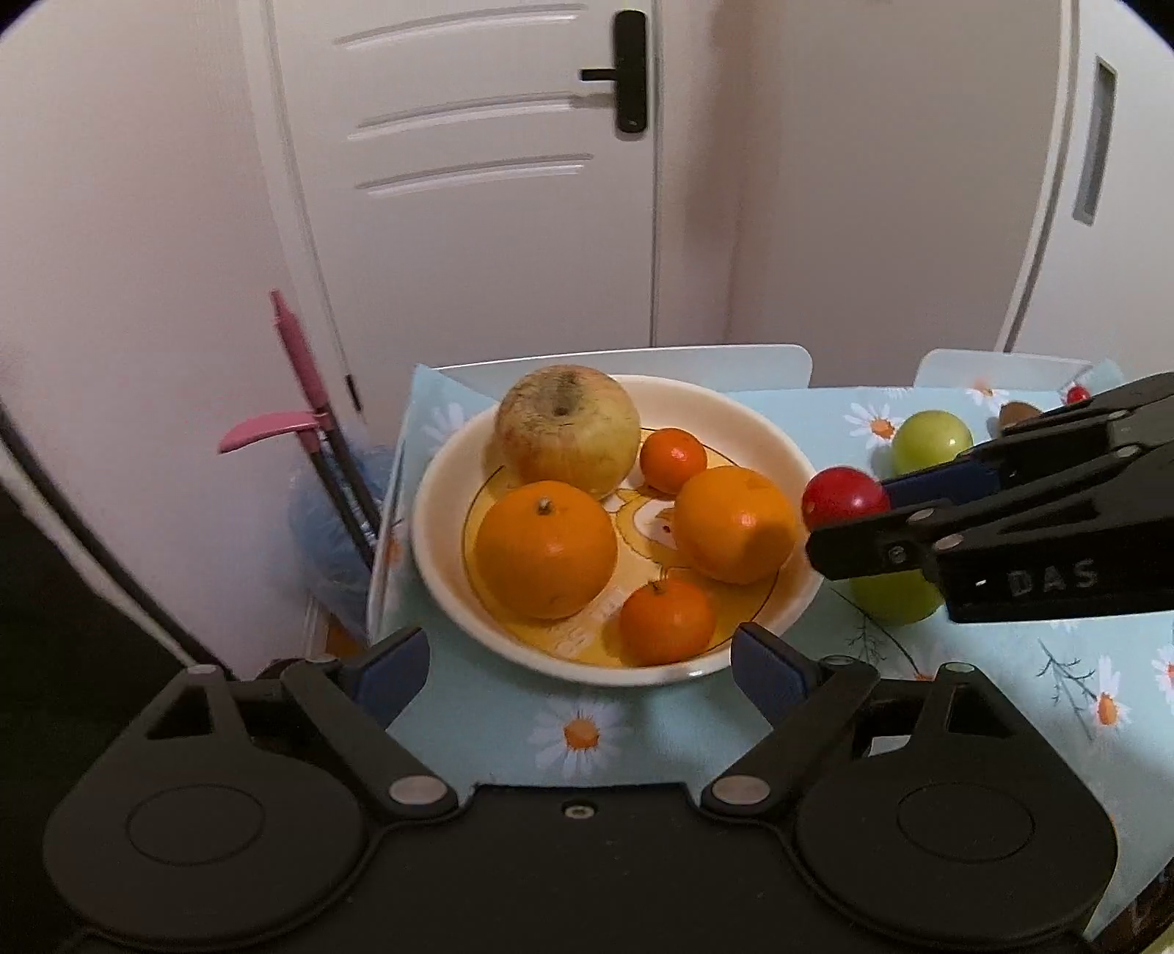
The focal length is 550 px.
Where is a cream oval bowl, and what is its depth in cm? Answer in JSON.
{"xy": [719, 422], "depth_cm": 30.9}
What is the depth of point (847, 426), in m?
0.344
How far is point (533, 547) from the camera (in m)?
0.213
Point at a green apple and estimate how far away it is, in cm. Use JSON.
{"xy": [931, 439], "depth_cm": 27.0}
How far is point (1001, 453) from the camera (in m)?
0.145
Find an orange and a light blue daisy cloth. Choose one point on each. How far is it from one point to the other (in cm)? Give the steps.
Orange: pixel (544, 548), depth: about 21.3 cm
Light blue daisy cloth: pixel (511, 704), depth: about 21.8 cm
Difference in the image plane: about 6.8 cm
Depth difference = 21.8 - 21.3 = 0.5 cm
Total distance = sqrt(difference in the image plane^2 + depth difference^2) = sqrt(6.8^2 + 0.5^2) = 6.8 cm
